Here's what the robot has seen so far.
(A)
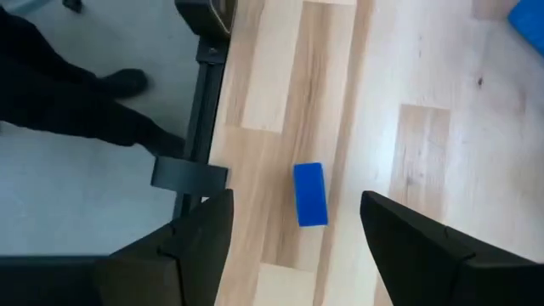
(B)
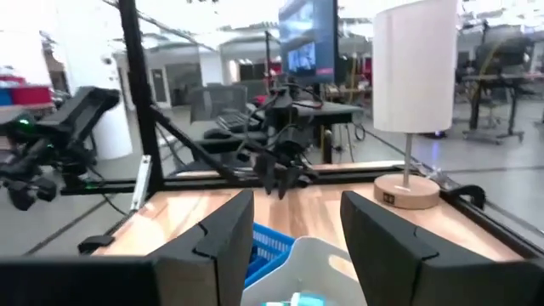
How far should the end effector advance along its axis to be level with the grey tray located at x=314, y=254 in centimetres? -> Still 20.2 centimetres.
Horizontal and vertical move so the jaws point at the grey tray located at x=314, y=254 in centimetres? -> 4.6 centimetres to the right and 19.9 centimetres down in the end effector's frame.
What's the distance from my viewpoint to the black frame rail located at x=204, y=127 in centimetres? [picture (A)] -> Roughly 22.2 centimetres from the viewpoint.
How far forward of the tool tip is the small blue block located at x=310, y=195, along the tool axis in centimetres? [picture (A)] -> About 3.7 centimetres, forward only.
